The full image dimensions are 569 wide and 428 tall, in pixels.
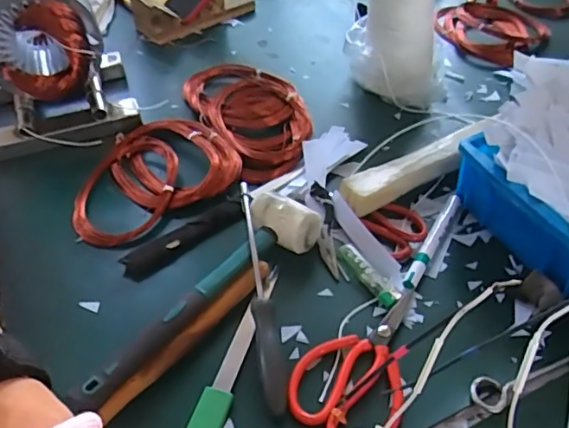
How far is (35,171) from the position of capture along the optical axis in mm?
705

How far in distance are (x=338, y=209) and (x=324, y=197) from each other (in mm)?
29

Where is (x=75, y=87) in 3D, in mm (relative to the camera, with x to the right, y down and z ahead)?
(-272, -164, 716)

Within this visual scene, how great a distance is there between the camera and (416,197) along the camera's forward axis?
62.8cm

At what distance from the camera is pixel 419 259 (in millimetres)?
556

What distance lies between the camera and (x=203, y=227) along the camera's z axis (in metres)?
0.598

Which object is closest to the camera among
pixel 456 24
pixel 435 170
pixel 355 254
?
pixel 355 254

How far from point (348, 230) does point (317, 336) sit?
13.2 centimetres

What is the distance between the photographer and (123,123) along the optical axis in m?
0.729

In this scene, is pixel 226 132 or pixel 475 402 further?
pixel 226 132

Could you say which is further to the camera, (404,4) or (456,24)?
(456,24)

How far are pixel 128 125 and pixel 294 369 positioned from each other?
1.383 ft

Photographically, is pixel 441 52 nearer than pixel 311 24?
Yes

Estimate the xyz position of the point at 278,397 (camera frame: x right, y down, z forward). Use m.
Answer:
(-0.005, 0.153, 0.460)

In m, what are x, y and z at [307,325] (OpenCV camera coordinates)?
(0.022, 0.104, 0.516)

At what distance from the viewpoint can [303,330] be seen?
512mm

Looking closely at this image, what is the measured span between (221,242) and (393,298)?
18.7 centimetres

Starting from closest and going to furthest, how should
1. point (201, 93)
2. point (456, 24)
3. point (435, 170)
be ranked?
1. point (435, 170)
2. point (201, 93)
3. point (456, 24)

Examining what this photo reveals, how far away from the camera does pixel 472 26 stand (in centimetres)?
90.8

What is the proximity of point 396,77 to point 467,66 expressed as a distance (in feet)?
0.558

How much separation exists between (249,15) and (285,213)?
53.2cm

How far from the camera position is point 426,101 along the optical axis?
72.8 cm

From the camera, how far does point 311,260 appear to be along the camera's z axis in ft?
1.870
